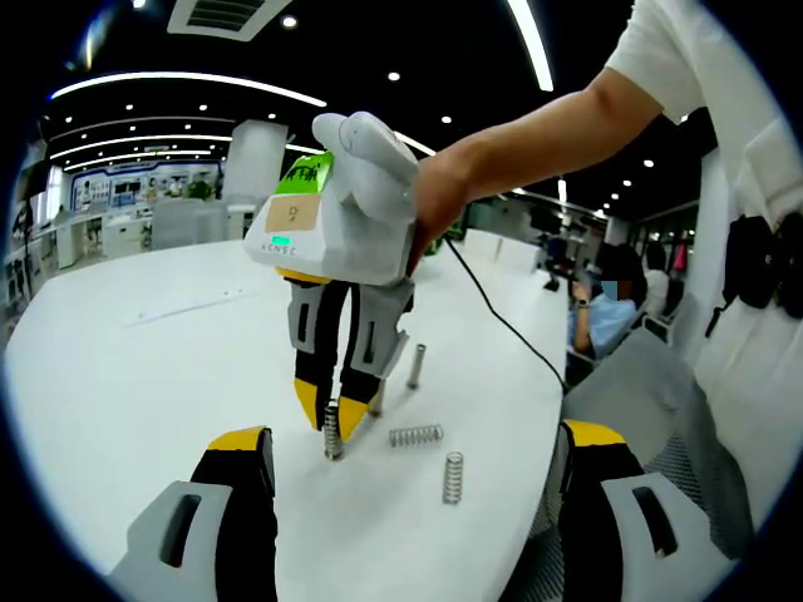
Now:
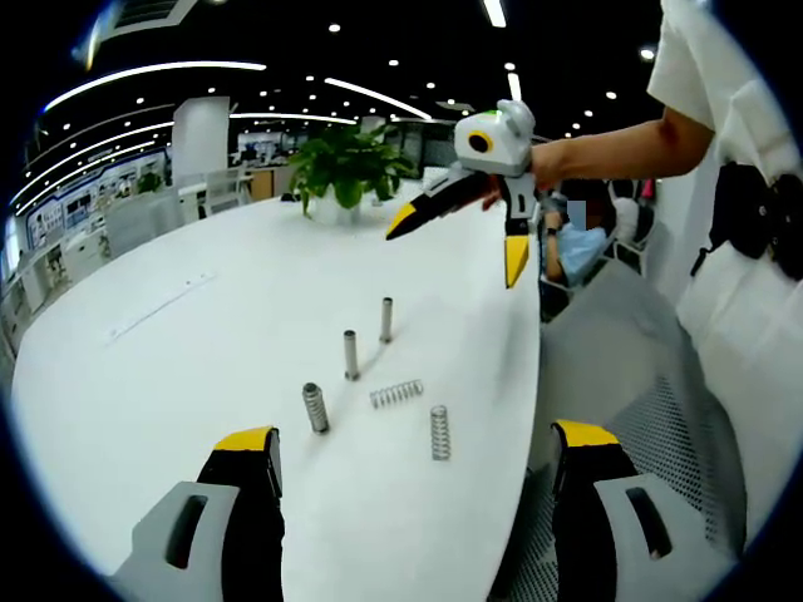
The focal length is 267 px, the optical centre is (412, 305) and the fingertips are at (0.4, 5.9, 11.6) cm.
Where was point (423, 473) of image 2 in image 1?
[431, 514]
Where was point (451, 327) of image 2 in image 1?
[477, 382]
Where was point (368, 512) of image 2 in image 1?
[368, 541]
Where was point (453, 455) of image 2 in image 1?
[463, 500]
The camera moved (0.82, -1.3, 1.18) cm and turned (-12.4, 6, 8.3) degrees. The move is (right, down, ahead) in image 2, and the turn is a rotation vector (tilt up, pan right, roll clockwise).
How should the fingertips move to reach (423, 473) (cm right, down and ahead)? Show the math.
Match in image 1: (431, 514)
Lens distortion: too large to triangulate
Depth by eye: about 19.0 cm
Right of the camera: about 0.9 cm
Down from the camera: about 14.0 cm
From the fingertips = (right, down, depth) - fingertips = (0.9, 14.0, 19.0) - (0.4, 5.9, 11.6) = (0.5, 8.1, 7.4) cm
Would the fingertips close on that exact spot? no
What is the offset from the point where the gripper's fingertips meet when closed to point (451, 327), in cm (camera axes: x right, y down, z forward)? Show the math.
Match in image 1: (477, 382)
Lens distortion: too large to triangulate
Depth by eye: about 37.0 cm
Right of the camera = (x - centre x) * depth / focal length = (451 - 412) * 37.0 / 267 = 5.4 cm
Down from the camera = (y - centre y) * depth / focal length = (327 - 305) * 37.0 / 267 = 3.0 cm
From the fingertips = (right, down, depth) - fingertips = (5.4, 3.0, 37.0) - (0.4, 5.9, 11.6) = (5.0, -2.9, 25.4) cm
Would the fingertips close on that exact spot? no
